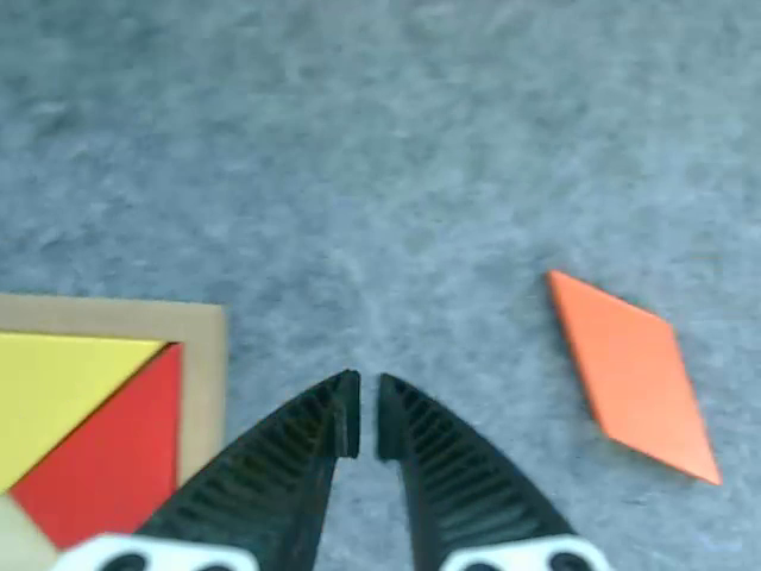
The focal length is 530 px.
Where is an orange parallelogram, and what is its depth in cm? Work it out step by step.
Pixel: (630, 376)
Edges: (587, 394), (682, 361)
Span in the image = sqrt((682 - 587)^2 + (394 - 361)^2) = 101 px
Physical span: about 2.8 cm
Depth = focal length * physical span / span in the image = 530 * 2.8 / 101 = 14.7 cm
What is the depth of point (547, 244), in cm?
15.4
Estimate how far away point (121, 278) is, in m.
0.161
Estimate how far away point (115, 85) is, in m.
0.158
